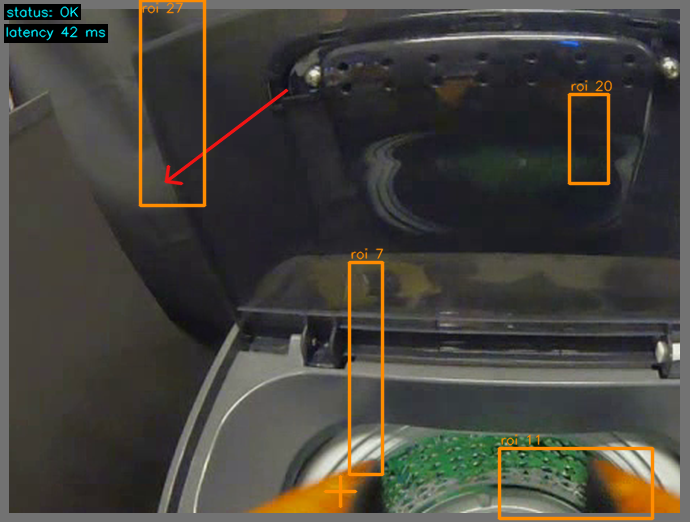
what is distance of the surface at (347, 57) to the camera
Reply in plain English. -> The distance between the lens and the surface at (347, 57) is 7.5 inches.
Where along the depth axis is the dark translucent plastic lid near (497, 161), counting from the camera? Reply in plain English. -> Relative to the camera, the dark translucent plastic lid near (497, 161) sits at a depth of 8.0 inches.
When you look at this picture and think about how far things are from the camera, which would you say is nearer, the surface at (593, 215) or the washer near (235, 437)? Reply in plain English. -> Between the surface at (593, 215) and the washer near (235, 437), the one that comes first in depth is the surface at (593, 215).
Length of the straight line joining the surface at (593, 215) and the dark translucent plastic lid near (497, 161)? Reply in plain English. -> The surface at (593, 215) and the dark translucent plastic lid near (497, 161) are 2.3 inches apart.
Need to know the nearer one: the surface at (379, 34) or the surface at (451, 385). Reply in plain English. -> Of the surface at (379, 34) and the surface at (451, 385), the one in front from the camera's view is the surface at (379, 34).
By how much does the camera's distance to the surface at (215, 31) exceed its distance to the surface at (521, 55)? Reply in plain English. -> Seen from the camera, the surface at (215, 31) lies further off than the surface at (521, 55) by about 1.7 inches.
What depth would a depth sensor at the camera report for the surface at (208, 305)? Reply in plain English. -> Seen from the camera, the surface at (208, 305) lies at a depth of 43.7 inches.
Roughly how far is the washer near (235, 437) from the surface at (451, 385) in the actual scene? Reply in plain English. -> From the washer near (235, 437) to the surface at (451, 385) it is 6.1 inches.
